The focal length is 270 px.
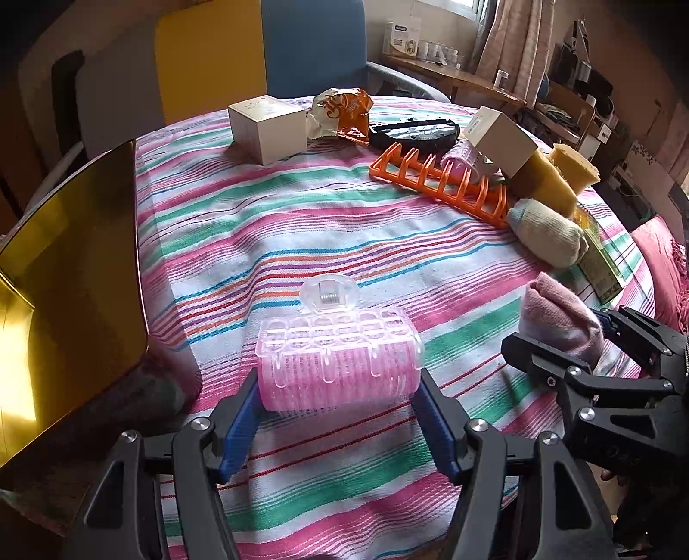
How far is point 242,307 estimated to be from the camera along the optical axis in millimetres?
140

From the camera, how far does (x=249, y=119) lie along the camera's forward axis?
19.6 centimetres

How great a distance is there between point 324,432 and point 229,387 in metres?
0.051

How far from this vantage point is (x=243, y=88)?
24.97 inches

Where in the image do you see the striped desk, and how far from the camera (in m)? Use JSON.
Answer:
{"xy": [280, 224], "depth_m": 0.167}

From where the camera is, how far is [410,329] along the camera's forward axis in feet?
0.337

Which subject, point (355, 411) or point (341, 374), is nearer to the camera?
point (341, 374)

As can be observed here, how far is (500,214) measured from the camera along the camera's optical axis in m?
0.187

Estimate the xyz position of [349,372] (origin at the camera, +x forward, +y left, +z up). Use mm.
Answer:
(92, -4, -26)

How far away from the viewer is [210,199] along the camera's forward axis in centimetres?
19.5

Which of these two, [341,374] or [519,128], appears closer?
[341,374]

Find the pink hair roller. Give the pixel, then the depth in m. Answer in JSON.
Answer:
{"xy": [338, 360], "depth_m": 0.093}

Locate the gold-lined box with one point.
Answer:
(65, 276)

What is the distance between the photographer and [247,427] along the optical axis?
0.279ft

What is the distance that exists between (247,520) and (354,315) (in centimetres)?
10.7

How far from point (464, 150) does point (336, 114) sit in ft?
0.472

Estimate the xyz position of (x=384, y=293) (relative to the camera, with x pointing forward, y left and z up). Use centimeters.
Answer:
(15.2, -2.6, 0.4)

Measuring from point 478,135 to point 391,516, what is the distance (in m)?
0.308

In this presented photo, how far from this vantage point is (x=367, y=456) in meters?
0.104

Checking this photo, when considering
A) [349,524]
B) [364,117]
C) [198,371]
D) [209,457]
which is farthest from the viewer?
[364,117]
